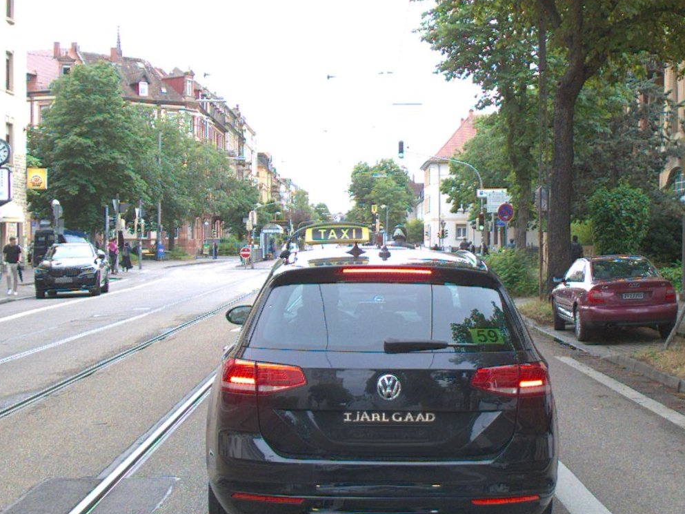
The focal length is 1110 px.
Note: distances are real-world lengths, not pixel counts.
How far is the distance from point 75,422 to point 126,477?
2.42 meters

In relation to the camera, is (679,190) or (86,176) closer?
(679,190)

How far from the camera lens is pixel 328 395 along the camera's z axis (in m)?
4.99

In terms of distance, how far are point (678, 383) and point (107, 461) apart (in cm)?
738

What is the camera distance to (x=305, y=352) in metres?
5.05

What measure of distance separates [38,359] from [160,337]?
12.4 ft

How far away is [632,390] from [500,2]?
1725 centimetres

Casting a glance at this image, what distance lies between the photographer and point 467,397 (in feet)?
16.2

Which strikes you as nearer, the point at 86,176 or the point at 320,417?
the point at 320,417

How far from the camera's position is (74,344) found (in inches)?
692

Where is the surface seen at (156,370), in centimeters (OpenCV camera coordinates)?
(-225, 131, 1364)

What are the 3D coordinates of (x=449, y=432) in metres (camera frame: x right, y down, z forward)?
(0.48, 0.75, 4.97)

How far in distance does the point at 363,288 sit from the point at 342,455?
0.72 metres

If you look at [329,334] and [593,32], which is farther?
[593,32]

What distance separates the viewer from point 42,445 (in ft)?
28.1

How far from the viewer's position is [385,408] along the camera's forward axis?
16.3ft

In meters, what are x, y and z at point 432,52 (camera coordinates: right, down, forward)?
(2.70, -5.85, 33.27)

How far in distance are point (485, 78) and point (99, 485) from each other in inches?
1107

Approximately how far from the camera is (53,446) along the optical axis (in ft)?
27.9

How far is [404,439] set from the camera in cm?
491

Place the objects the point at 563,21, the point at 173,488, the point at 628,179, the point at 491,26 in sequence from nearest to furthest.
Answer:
the point at 173,488 < the point at 563,21 < the point at 491,26 < the point at 628,179

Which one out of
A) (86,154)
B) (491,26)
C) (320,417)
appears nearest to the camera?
(320,417)

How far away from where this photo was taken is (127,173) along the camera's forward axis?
76.0 meters
